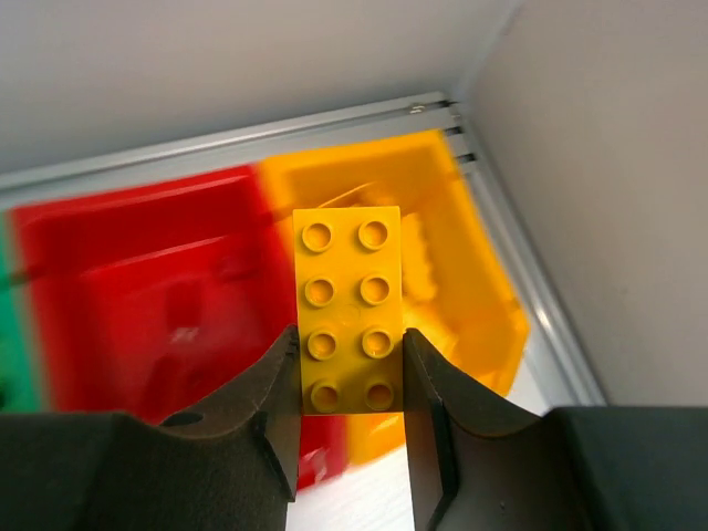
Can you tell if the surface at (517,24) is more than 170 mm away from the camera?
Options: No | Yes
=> Yes
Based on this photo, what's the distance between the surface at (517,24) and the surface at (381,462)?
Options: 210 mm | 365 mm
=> 365 mm
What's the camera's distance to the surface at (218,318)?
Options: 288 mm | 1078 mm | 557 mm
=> 288 mm
